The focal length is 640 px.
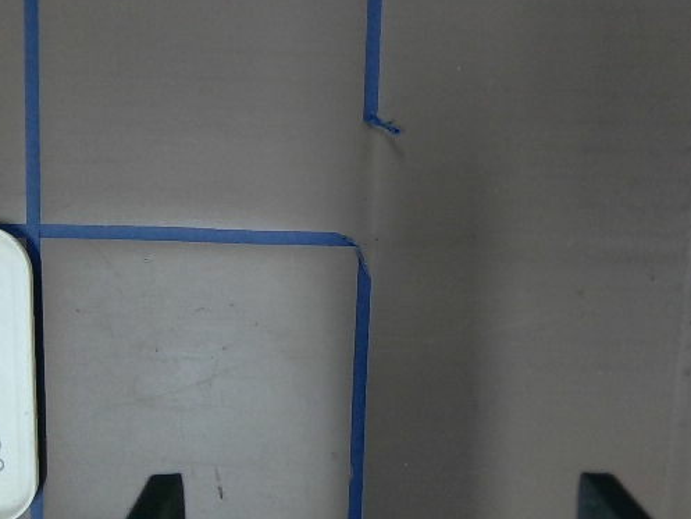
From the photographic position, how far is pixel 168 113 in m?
0.454

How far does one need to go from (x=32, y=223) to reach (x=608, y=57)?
42.7 cm

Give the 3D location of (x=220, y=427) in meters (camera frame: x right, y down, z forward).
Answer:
(-0.093, 0.125, 0.480)

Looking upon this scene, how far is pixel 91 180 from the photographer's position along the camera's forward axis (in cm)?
45.8

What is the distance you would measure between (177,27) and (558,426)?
1.317ft

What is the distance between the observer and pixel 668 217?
47.2cm

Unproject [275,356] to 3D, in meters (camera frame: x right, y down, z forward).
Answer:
(-0.051, 0.072, 0.475)

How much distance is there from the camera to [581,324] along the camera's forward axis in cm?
47.9

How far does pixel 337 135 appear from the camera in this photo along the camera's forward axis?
0.459m

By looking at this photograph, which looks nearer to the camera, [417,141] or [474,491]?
[417,141]

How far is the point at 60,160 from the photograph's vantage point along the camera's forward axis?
455mm

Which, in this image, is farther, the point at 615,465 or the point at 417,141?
the point at 615,465

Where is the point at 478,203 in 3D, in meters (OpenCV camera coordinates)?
(0.096, -0.040, 0.467)

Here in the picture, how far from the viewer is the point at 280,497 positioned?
487 mm

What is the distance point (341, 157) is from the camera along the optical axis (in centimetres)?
46.1

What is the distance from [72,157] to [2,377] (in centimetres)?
16.9

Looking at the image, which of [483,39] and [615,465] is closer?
[483,39]

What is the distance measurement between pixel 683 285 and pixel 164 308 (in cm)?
38.1

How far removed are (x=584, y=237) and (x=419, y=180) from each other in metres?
0.128

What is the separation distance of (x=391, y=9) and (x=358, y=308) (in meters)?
0.213

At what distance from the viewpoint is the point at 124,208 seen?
1.511 feet
